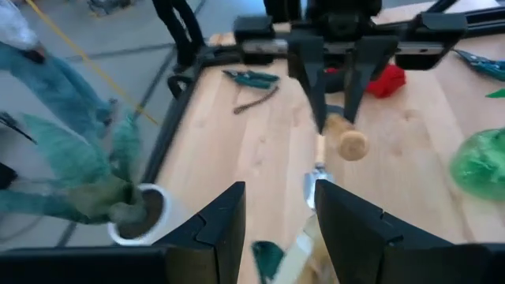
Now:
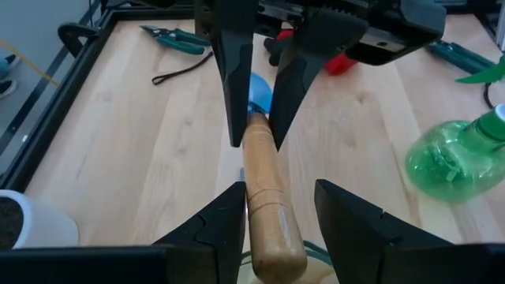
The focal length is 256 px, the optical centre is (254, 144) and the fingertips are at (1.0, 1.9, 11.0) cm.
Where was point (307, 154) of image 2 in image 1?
[360, 163]
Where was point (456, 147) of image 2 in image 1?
[493, 152]
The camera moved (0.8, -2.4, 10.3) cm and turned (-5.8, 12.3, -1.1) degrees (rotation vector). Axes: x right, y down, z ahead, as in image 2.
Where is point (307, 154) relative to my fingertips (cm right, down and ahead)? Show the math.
In image 1: (360, 163)
Lens distortion: small
Corrected for the turn = (360, 163) rotated by (5.8, -12.3, 1.1) degrees = (300, 138)
Shift in y = 138 − 154 = -16 px
Pixels from centre = 138 − 144 = -6 px
Depth = (focal length × move down − pixels from centre × move ahead) ÷ shift = (256 × (-2.4) − (-6) × 10.3) ÷ (-16) = (-614.4 − (-61.8)) ÷ (-16) = -552.6 ÷ (-16) = 34.5 cm
Right of the camera = (x − centre x) × depth ÷ focal length = (307 − 254) × 34.5 ÷ 256 = 7.1 cm
Down from the camera = (y − centre y) × depth ÷ focal length = (154 − 144) × 34.5 ÷ 256 = 1.3 cm
From the fingertips = (right, down, depth) − fingertips = (7.1, 1.3, 34.5) − (1.0, 1.9, 11.0) = (6.1, -0.6, 23.5) cm
Is that point where the fingertips would close? no
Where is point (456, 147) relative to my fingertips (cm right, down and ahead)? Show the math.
In image 1: (493, 152)
Lens distortion: small
Corrected for the turn = (493, 152) rotated by (5.8, -12.3, 1.1) degrees = (406, 130)
Shift in x = 406 − 456 = -50 px
Pixels from centre = 406 − 254 = 152 px
Depth = (focal length × move right − pixels from centre × move ahead) ÷ shift = (256 × 0.8 − 152 × 10.3) ÷ (-50) = (204.8 − 1565.6) ÷ (-50) = -1360.8 ÷ (-50) = 27.2 cm
Right of the camera ≈ 21.7 cm
Down from the camera ≈ 0.3 cm
From the fingertips = (right, down, depth) − fingertips = (21.7, 0.3, 27.2) − (1.0, 1.9, 11.0) = (20.7, -1.6, 16.2) cm
Is that point where the fingertips would close? no
